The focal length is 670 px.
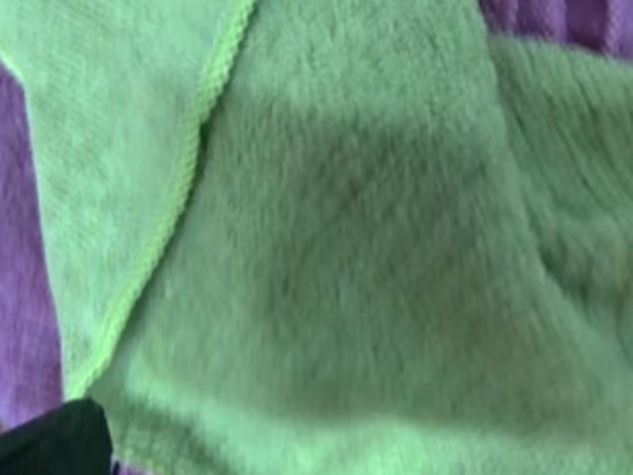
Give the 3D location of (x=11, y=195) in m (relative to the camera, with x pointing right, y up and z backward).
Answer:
(-0.078, 0.011, -0.188)

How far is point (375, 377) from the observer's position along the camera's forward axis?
141 millimetres

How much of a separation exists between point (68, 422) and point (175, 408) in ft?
0.23

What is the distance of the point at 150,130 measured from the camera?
155 mm

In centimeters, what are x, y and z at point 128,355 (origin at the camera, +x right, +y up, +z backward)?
(-4.3, -2.7, -16.4)

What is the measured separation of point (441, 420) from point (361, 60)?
0.08m

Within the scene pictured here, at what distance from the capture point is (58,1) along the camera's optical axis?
0.17 meters

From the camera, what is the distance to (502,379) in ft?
0.43

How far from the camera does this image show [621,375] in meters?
0.13

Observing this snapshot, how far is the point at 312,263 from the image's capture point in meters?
0.14

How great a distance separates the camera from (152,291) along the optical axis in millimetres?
158

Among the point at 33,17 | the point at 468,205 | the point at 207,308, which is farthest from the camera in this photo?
the point at 33,17

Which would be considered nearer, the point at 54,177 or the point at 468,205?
the point at 468,205

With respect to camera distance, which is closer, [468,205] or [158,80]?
[468,205]

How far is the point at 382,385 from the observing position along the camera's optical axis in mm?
141

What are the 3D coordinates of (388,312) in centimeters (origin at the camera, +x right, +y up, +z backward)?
(1.5, -1.6, -13.8)

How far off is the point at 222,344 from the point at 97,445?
2.05 inches

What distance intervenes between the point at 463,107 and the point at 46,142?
0.10m

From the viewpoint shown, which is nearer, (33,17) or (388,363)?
(388,363)

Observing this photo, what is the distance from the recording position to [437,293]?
0.13m

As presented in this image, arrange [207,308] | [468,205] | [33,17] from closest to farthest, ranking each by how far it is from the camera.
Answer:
[468,205], [207,308], [33,17]

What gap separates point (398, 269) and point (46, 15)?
0.11 m

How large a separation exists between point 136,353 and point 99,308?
13 mm
